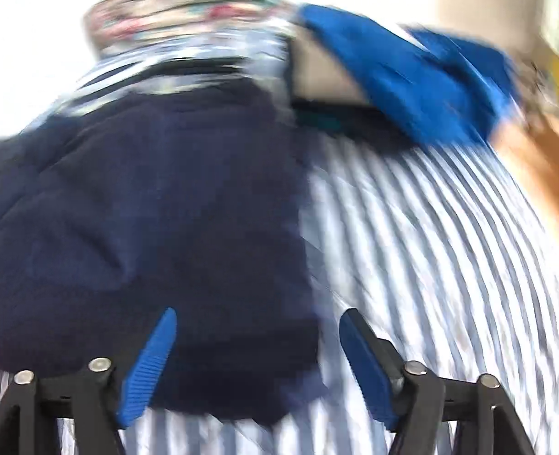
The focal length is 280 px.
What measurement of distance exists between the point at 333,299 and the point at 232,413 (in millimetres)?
98

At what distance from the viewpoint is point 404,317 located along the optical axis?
0.568ft

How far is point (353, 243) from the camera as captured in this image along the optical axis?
0.698 ft

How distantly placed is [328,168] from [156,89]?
1.331 ft

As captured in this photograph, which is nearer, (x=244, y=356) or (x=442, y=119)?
(x=244, y=356)

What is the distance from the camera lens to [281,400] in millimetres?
126

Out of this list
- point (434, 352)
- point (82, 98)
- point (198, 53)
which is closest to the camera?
point (434, 352)

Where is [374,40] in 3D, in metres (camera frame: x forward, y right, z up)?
(0.251, 0.109, 0.204)

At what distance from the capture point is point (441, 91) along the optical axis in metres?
0.244

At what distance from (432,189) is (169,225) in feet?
0.774

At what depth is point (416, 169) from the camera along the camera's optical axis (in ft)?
0.867

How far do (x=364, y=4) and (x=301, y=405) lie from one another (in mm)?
1645

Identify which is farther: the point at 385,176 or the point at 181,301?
the point at 385,176

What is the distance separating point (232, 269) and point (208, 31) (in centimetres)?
96.6

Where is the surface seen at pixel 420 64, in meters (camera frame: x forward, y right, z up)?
(0.248, 0.161, 0.179)

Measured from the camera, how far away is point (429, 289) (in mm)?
184

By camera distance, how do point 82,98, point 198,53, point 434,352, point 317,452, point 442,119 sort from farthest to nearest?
point 198,53 → point 82,98 → point 442,119 → point 434,352 → point 317,452

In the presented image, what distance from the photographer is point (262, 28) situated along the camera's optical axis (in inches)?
29.81

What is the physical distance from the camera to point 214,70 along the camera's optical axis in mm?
491

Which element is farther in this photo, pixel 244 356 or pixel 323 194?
pixel 323 194

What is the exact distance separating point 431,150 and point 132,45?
3.375ft

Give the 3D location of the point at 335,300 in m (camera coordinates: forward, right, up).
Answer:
(0.184, 0.038, -0.049)

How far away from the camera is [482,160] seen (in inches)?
10.94
